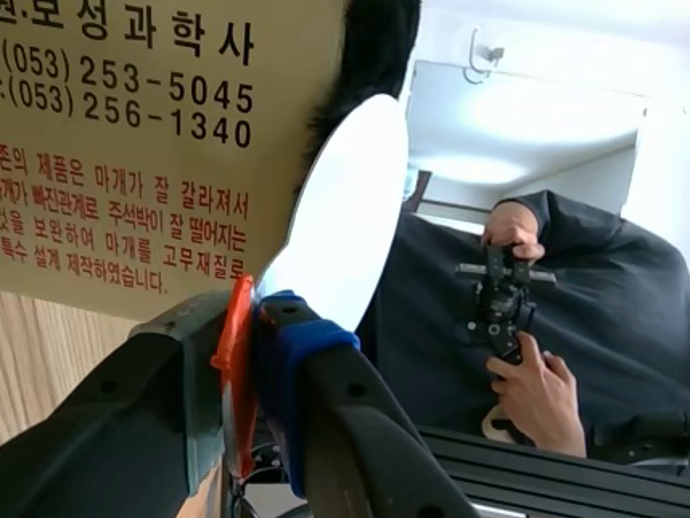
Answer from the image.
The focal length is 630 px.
what is distance of the spot at pixel (227,356) to the camera
In m, please.

0.092 m

What's the depth to the spot at pixel (306,21)? In m, please.

0.122 m

How far is the spot at pixel (227,356) located from the spot at pixel (544,45)? In m, please.

2.826 m

Compared with the spot at pixel (16,428), is the spot at pixel (377,45) closer to the camera?

Yes

What's the depth of the spot at pixel (507,283) in this frame? In m, please.

0.845 m

Where along the depth axis is the spot at pixel (544,45), counting from the camera? In m, please.

2.650 m

